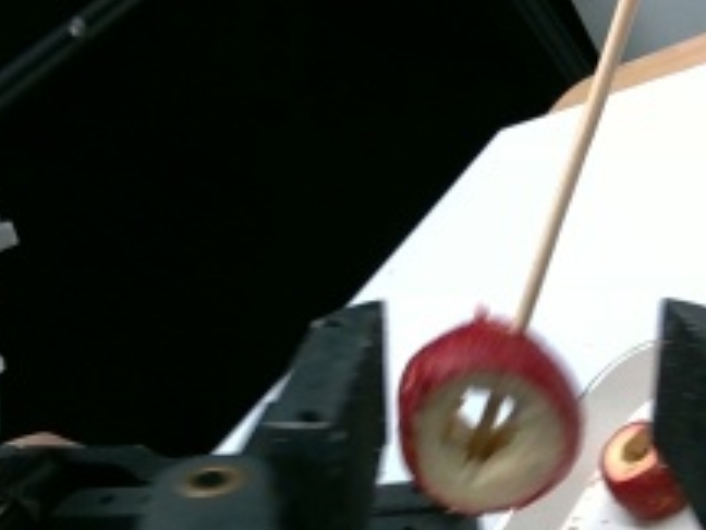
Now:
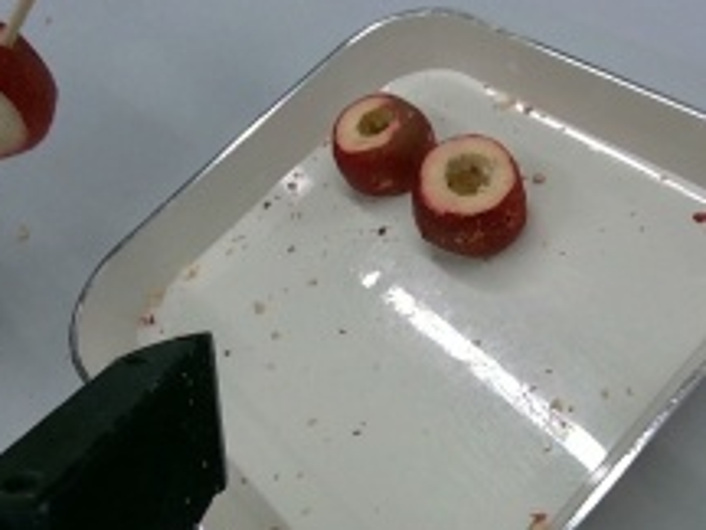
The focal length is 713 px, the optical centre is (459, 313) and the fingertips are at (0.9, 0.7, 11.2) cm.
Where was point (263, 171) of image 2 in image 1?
[543, 524]
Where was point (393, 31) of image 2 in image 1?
[627, 367]
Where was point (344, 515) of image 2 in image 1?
out of view
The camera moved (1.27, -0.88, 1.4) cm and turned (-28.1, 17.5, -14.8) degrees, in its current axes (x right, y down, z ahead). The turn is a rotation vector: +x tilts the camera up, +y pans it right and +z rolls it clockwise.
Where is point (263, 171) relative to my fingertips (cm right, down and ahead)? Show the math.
Match in image 1: (543, 524)
Lens distortion: small
Without the rotation = (543, 524) rotated by (28.1, -17.5, 14.8) degrees = (311, 153)
Disparity in x = 311 - 263 = 48 px
Pixels from centre = 311 - 459 = -148 px
Depth = (focal length × move right - pixels from centre × move ahead) / disparity = (713 × 1.27 - (-148) × 1.4) / 48 = (905.51 - (-207.2)) / 48 = 1112.71 / 48 = 23.2 cm
Right of the camera = (x - centre x) × depth / focal length = (263 - 459) × 23.2 / 713 = -6.4 cm
Down from the camera = (y - centre y) × depth / focal length = (171 - 313) × 23.2 / 713 = -4.6 cm
From the fingertips = (right, down, depth) - fingertips = (-6.4, -4.6, 23.2) - (0.9, 0.7, 11.2) = (-7.3, -5.3, 12.0) cm
Is that point where the fingertips would close? no
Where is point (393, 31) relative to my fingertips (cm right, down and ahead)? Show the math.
Match in image 1: (627, 367)
Lens distortion: small
Without the rotation = (627, 367) rotated by (28.1, -17.5, 14.8) degrees = (436, 19)
Disparity in x = 436 - 393 = 43 px
Pixels from centre = 436 - 459 = -23 px
Depth = (focal length × move right - pixels from centre × move ahead) / disparity = (713 × 1.27 - (-23) × 1.4) / 43 = (905.51 - (-32.2)) / 43 = 937.71 / 43 = 21.8 cm
Right of the camera = (x - centre x) × depth / focal length = (393 - 459) × 21.8 / 713 = -2.0 cm
Down from the camera = (y - centre y) × depth / focal length = (31 - 313) × 21.8 / 713 = -8.6 cm
From the fingertips = (right, down, depth) - fingertips = (-2.0, -8.6, 21.8) - (0.9, 0.7, 11.2) = (-2.9, -9.3, 10.6) cm
Is that point where the fingertips would close? no
